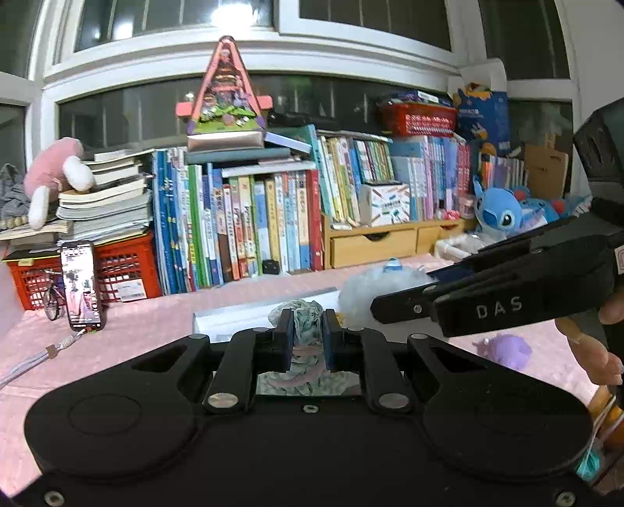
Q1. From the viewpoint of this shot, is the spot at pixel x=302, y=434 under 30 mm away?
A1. no

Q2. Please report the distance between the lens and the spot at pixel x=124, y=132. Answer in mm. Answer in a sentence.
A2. Its depth is about 681 mm.

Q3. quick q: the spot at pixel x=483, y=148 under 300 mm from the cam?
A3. no

